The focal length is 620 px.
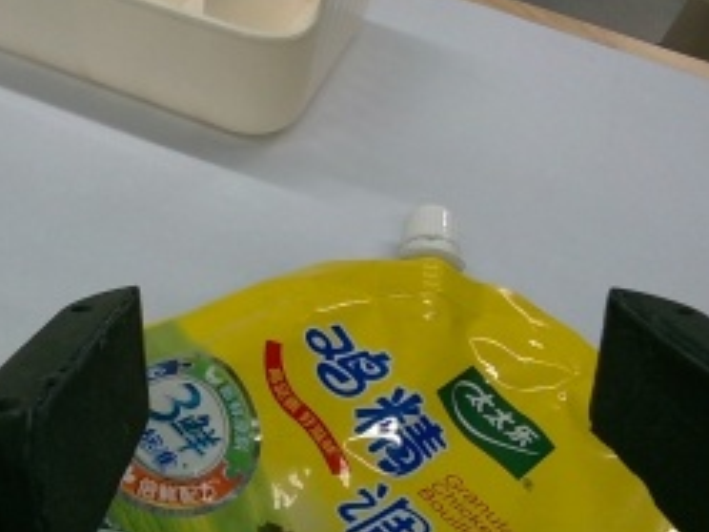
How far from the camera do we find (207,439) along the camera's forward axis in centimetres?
13.9

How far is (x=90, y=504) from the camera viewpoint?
0.239 feet

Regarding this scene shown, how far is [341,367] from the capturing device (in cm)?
17.1

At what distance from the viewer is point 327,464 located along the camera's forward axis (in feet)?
0.50

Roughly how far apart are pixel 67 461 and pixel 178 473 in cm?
6.8

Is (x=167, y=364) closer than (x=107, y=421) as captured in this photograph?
No

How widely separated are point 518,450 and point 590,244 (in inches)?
4.25

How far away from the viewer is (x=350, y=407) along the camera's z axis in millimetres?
164

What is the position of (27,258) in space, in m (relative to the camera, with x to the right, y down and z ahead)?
(-0.101, -0.002, 0.185)

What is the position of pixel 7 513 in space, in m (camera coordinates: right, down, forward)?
(-0.036, 0.026, 0.061)

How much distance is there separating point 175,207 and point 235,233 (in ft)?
0.08

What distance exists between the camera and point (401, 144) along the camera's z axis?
26.4cm

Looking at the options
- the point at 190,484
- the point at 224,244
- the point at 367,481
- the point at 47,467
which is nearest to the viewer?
the point at 47,467

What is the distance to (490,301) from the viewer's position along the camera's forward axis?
0.658ft

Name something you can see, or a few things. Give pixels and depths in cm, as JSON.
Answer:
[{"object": "yellow pouch", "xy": [398, 441], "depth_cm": 16.2}]

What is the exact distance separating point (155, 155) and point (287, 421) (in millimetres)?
123

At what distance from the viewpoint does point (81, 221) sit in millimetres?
199

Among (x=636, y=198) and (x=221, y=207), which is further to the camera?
(x=636, y=198)
